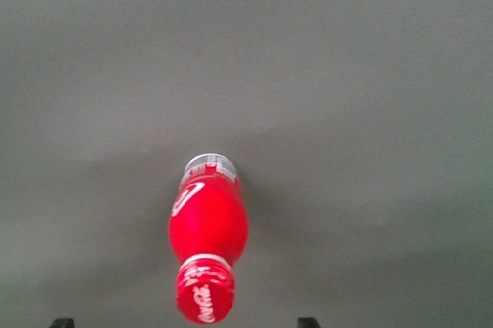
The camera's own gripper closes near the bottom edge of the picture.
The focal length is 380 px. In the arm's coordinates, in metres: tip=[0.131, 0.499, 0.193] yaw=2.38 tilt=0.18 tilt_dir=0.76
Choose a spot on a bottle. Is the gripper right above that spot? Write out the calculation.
Bottle: pixel (208, 225)
Going straight down, the gripper lands at: (184, 297)
Offset right in the picture: about 0.011 m
Offset up in the picture: about 0.017 m
Picture right, in the arm's axes = (cos(yaw), sin(yaw)) = (cos(2.38), sin(2.38)) = (-0.724, 0.690)
Picture up, in the arm's axes = (-sin(yaw), cos(yaw)) = (-0.690, -0.724)
Move = offset right * picture right + offset up * picture up = 0.011 * (-0.724, 0.690) + 0.017 * (-0.690, -0.724) = (-0.020, -0.005) m
New position = tip + move = (0.131, 0.499) + (-0.020, -0.005) = (0.111, 0.494) m
Distance to move = sqrt((-0.020)^2 + (-0.005)^2) = 0.021 m
Lined up (within 0.02 m)? 0.021 >= 0.02, so no
